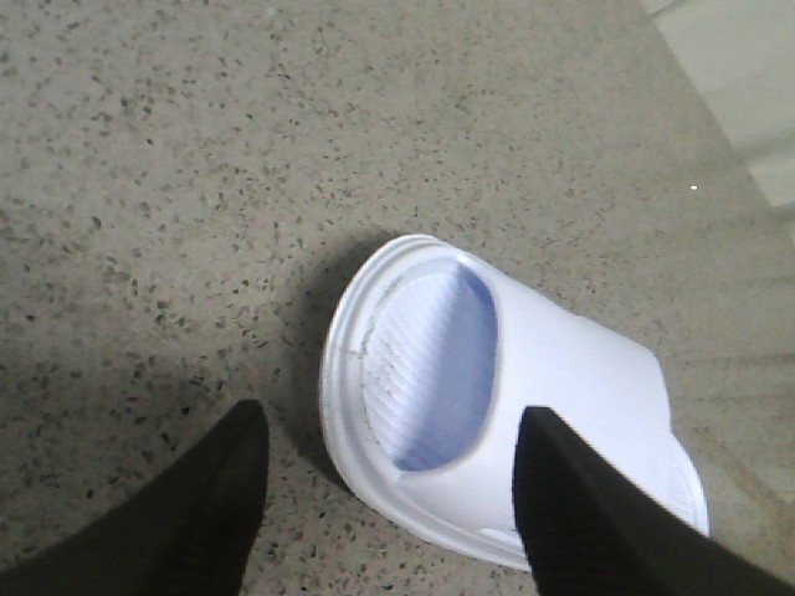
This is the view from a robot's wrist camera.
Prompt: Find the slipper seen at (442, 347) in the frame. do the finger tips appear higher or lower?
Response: lower

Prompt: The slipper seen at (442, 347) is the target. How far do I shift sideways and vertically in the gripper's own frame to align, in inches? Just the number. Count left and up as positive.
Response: (-0.7, -1.0)

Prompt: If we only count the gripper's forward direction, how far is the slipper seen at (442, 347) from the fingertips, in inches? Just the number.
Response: 3.5

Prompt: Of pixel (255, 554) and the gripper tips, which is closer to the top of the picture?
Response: the gripper tips

